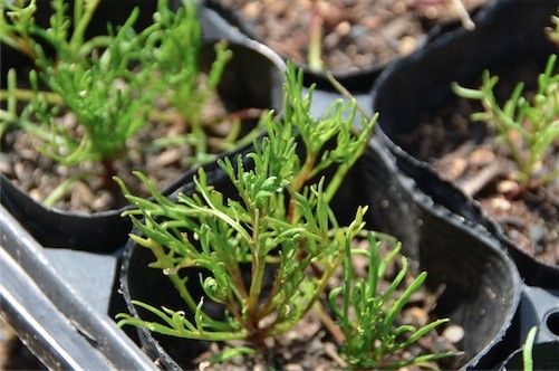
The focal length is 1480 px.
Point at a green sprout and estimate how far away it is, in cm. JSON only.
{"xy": [257, 227], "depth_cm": 27.4}
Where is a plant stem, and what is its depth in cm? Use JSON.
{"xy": [256, 274], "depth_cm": 28.9}
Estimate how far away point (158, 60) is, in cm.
33.0
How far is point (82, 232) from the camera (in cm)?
31.3
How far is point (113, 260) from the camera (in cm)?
31.1
